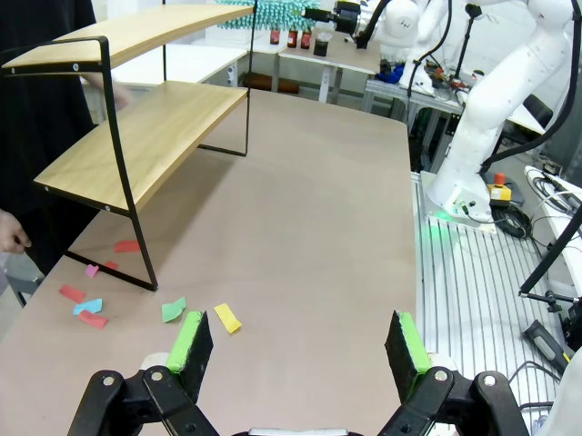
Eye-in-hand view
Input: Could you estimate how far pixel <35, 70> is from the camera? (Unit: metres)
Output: 0.245 m
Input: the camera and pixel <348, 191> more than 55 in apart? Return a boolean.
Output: false
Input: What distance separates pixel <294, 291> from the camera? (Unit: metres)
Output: 0.497 m
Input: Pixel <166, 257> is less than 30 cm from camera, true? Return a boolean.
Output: false
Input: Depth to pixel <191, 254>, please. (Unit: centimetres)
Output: 52.2 cm
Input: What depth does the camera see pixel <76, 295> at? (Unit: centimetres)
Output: 42.9 cm
